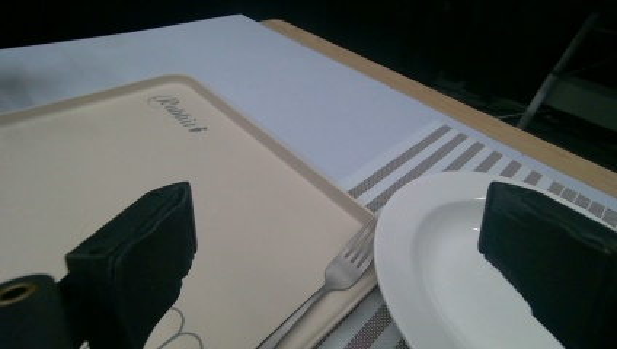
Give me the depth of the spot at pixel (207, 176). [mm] roughly 304 millimetres
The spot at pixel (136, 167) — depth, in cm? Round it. roughly 30 centimetres
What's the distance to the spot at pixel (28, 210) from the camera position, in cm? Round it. roughly 26 centimetres
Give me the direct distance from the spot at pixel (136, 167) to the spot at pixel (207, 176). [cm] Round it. roughly 7 centimetres
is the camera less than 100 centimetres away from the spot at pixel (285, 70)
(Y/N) Y
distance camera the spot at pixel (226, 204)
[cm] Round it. roughly 28 centimetres
